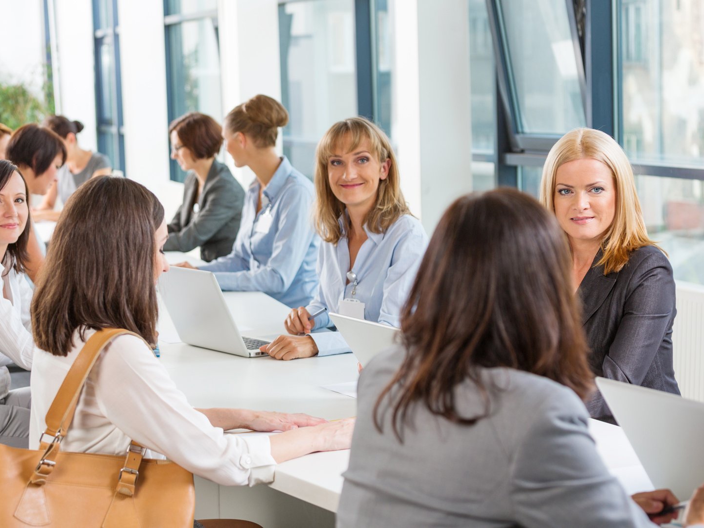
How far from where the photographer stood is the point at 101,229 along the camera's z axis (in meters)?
1.56

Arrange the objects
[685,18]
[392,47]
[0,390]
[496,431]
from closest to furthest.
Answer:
[496,431] → [0,390] → [685,18] → [392,47]

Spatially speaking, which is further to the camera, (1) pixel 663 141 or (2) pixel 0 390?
(1) pixel 663 141

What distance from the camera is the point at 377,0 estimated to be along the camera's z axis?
5.32 metres

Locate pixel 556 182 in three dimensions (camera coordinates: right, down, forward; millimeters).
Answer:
(502, -200, 2097)

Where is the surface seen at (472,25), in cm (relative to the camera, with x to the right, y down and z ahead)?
(64, -126, 452)

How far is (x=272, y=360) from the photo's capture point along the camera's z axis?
2450 mm

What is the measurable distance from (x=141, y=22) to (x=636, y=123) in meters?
5.46

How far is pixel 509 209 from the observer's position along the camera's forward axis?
3.39 ft

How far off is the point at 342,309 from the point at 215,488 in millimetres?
787

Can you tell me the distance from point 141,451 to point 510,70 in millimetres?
3306

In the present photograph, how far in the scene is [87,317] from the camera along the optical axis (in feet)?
5.02

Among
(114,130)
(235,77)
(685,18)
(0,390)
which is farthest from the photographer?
(114,130)

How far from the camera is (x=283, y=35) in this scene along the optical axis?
637 centimetres

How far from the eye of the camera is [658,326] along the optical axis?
6.31 feet

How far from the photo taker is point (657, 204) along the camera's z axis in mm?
3736

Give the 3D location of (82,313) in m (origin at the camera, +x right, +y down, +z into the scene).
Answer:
(-0.48, 0.09, 1.53)

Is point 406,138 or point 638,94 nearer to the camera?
point 638,94

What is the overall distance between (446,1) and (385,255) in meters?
2.06

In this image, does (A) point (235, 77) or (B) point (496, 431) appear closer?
(B) point (496, 431)

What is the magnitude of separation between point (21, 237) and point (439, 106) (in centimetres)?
227

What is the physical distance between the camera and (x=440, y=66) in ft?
13.8

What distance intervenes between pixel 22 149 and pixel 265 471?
3217 mm
